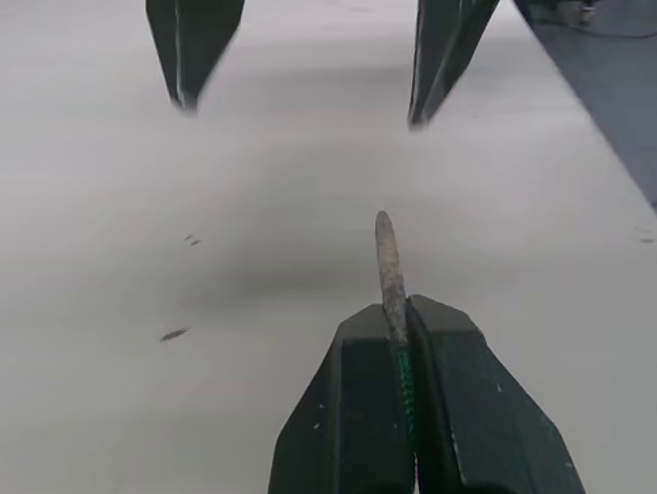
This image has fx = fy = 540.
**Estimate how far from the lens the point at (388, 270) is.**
110 mm.

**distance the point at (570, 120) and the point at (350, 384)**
219 mm.

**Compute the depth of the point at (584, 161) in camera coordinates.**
220 mm.

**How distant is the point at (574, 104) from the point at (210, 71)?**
200 mm.

